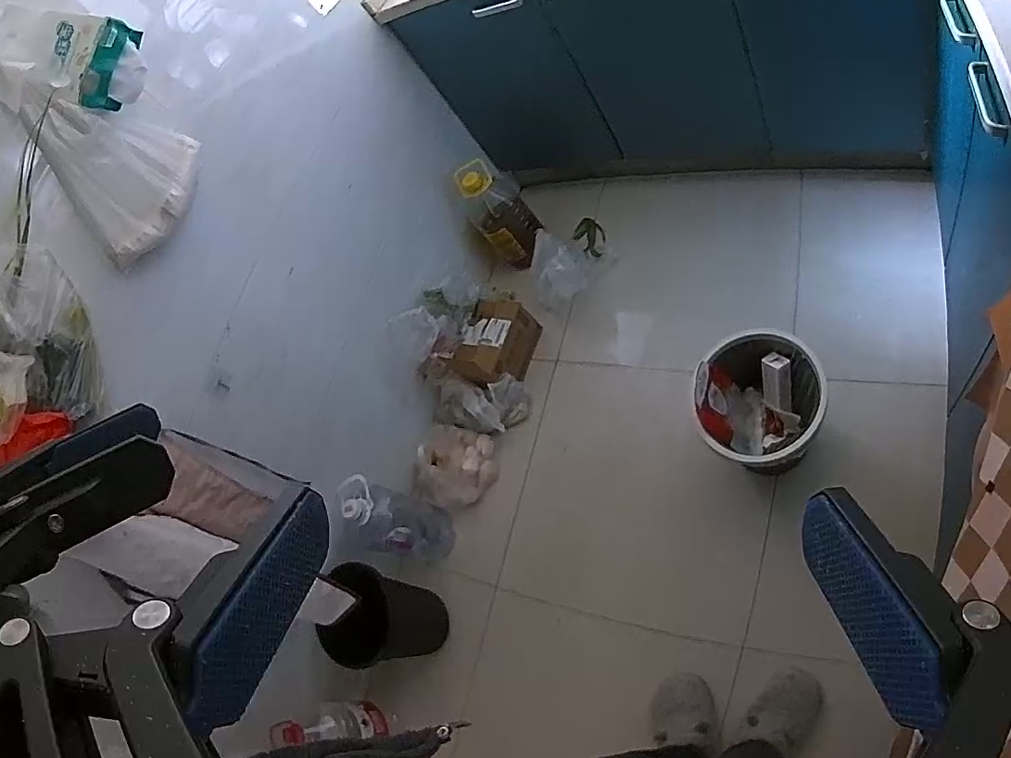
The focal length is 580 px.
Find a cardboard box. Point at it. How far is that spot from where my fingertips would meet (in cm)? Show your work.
Where the fingertips would meet: at (572, 483), depth ~ 12.9 cm
Cardboard box: at (499, 345), depth ~ 137.4 cm
Forward = object depth - fingertip depth = 137.4 - 12.9 = 124.5 cm
Right of the fingertips ~ -16.7 cm
Down from the fingertips ~ 1.2 cm
Distance = sqrt(forward**2 + right**2 + down**2) = sqrt(124.5**2 + (-16.7)**2 + 1.2**2) = 125.6 cm
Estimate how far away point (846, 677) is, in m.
0.842
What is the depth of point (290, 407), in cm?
106.4
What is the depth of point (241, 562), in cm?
8.2
